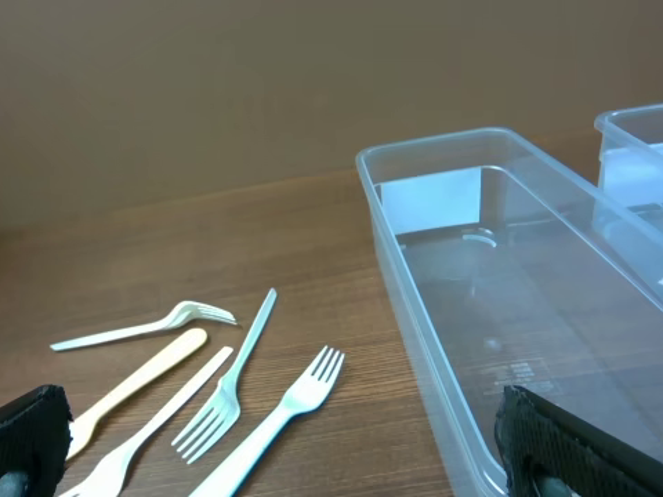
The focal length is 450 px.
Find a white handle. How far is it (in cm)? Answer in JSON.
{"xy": [191, 340], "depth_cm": 36.8}
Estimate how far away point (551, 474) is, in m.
0.077
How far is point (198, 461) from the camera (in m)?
0.277
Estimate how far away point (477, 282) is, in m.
0.368
